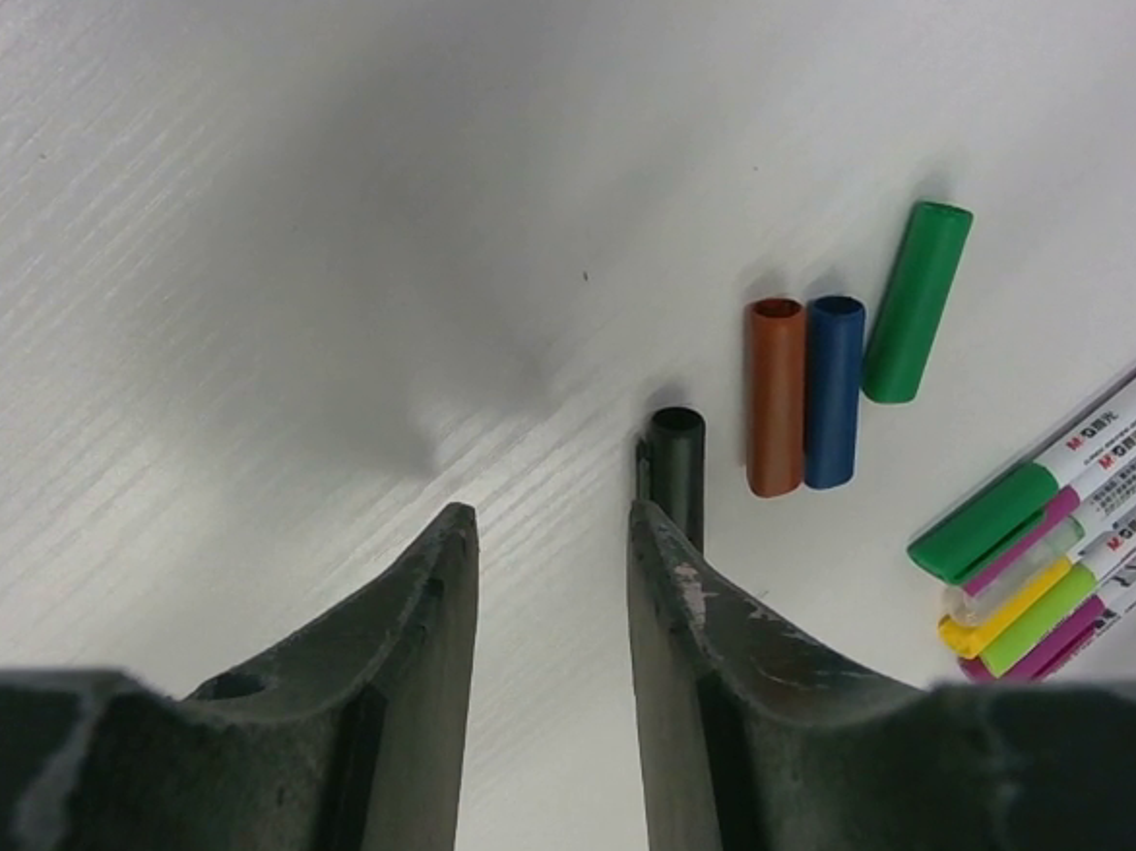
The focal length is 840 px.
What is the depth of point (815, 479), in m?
0.18
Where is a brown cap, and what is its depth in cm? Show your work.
Pixel: (774, 315)
Opposite edges: (774, 495), (777, 299)
Apparent size = √((777 − 774)² + (495 − 299)²) = 196 px
True size ≈ 4.2 cm
Distance = focal length × true size / apparent size = 840 × 4.2 / 196 = 18.0 cm
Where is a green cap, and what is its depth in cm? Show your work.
Pixel: (939, 223)
Opposite edges: (882, 401), (944, 204)
Apparent size = √((944 − 882)² + (401 − 204)²) = 207 px
True size ≈ 4.2 cm
Distance = focal length × true size / apparent size = 840 × 4.2 / 207 = 17.0 cm
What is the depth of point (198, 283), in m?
0.12
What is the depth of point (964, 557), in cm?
21.8
